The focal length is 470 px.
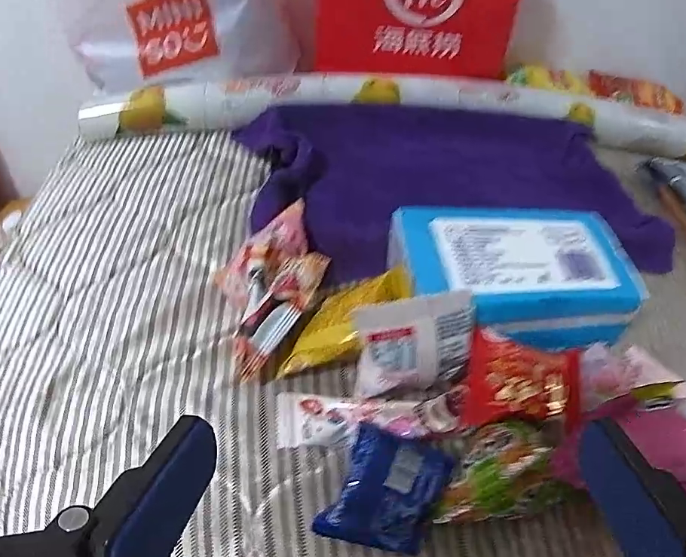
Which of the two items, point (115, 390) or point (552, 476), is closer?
point (552, 476)

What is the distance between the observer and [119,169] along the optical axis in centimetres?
42.7

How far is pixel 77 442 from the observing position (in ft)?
0.751

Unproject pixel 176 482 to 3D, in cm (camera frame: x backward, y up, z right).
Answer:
(-8.8, -4.3, -3.7)

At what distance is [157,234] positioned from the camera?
14.21 inches

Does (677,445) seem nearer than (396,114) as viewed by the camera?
Yes

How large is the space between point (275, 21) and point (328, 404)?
40.8 cm

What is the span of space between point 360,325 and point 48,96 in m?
0.656

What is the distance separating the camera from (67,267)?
1.079 feet

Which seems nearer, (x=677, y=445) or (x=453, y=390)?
(x=677, y=445)

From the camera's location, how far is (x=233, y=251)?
348 mm

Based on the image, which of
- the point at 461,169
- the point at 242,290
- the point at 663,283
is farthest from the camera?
the point at 461,169

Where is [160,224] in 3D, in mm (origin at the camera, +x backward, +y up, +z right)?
(-369, 46, -155)

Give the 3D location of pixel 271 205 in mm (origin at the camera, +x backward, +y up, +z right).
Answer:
(-326, 52, -51)

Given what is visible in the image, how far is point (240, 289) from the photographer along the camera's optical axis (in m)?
0.294

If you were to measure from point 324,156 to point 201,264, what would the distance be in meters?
0.171

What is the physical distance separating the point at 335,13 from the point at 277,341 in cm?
37.4

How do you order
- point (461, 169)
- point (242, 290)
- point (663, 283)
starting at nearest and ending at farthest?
point (242, 290) → point (663, 283) → point (461, 169)

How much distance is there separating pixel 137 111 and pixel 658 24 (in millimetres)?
757

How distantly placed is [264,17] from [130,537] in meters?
0.485

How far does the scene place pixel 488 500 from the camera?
190mm

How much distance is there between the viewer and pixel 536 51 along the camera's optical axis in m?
0.585

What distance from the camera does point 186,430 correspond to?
0.323 ft
